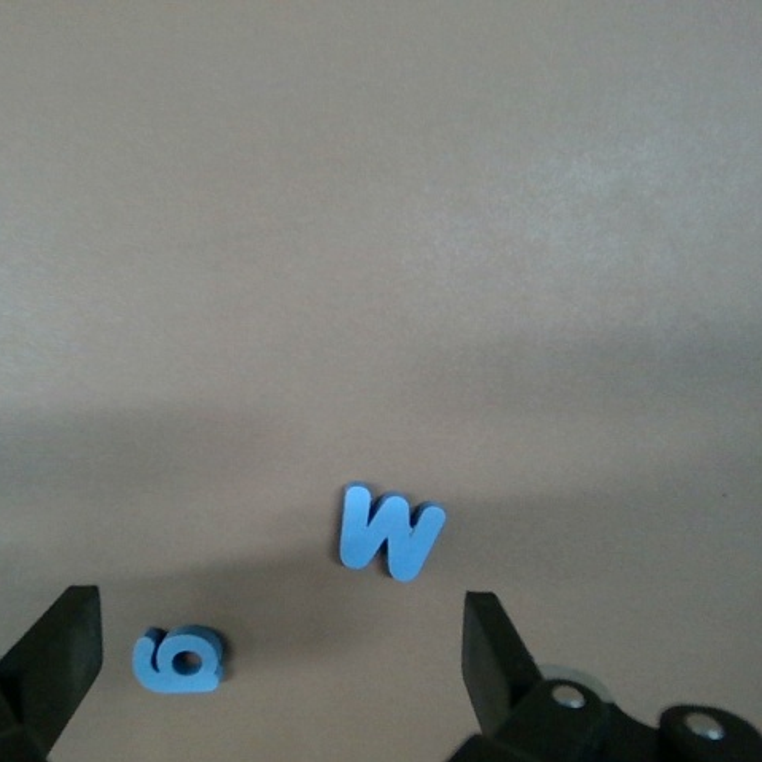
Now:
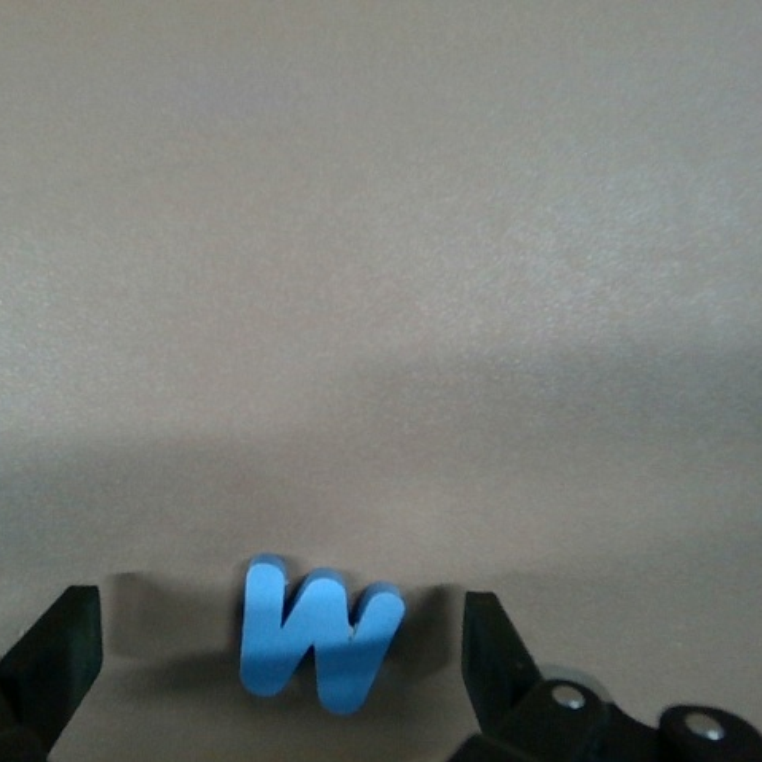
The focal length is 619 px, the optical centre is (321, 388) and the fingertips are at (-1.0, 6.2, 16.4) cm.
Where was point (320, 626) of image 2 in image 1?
[391, 527]
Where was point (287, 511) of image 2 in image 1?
[368, 452]
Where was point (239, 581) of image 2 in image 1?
[340, 496]
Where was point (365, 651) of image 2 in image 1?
[420, 543]
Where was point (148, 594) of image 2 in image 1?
[277, 502]
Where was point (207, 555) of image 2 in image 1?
[315, 480]
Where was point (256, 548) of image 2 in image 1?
[350, 475]
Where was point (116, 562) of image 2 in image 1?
[232, 488]
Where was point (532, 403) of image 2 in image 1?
[533, 386]
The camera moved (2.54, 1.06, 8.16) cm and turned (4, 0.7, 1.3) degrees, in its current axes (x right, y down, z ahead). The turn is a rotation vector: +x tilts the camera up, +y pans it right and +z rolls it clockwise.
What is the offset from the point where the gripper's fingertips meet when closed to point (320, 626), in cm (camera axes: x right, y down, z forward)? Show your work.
Match in image 1: (391, 527)
Lens distortion: small
With the camera's turn undone = (391, 527) rotated by (-4, -0.7, -1.3) degrees = (388, 571)
Disparity in x = 388 - 320 = 68 px
Pixels from centre = 388 - 321 = 67 px
Depth = (focal length · move right - pixels from centre · move ahead) / disparity = (619 · 2.54 - 67 · 8.16) / 68 = (1572.26 - 546.72) / 68 = 1025.54 / 68 = 15.1 cm
Right of the camera = (x - centre x) · depth / focal length = (320 - 321) · 15.1 / 619 = 0.0 cm
Down from the camera = (y - centre y) · depth / focal length = (626 - 388) · 15.1 / 619 = 5.8 cm
Offset = (right, down, depth) - fingertips = (0.0, 5.8, 15.1) - (-1.0, 6.2, 16.4) = (1.0, -0.4, -1.3) cm
Between the fingers? yes
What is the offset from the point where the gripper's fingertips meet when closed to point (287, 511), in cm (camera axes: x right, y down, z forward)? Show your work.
Match in image 1: (368, 452)
Lens distortion: small
With the camera's turn undone = (368, 452) rotated by (-4, -0.7, -1.3) degrees = (363, 495)
Disparity in x = 363 - 287 = 76 px
Pixels from centre = 363 - 321 = 42 px
Depth = (focal length · move right - pixels from centre · move ahead) / disparity = (619 · 2.54 - 42 · 8.16) / 76 = (1572.26 - 342.72) / 76 = 1229.54 / 76 = 16.2 cm
Right of the camera = (x - centre x) · depth / focal length = (287 - 321) · 16.2 / 619 = -0.9 cm
Down from the camera = (y - centre y) · depth / focal length = (511 - 388) · 16.2 / 619 = 3.2 cm
Offset = (right, down, depth) - fingertips = (-0.9, 3.2, 16.2) - (-1.0, 6.2, 16.4) = (0.1, -3.0, -0.2) cm
Between the fingers? no
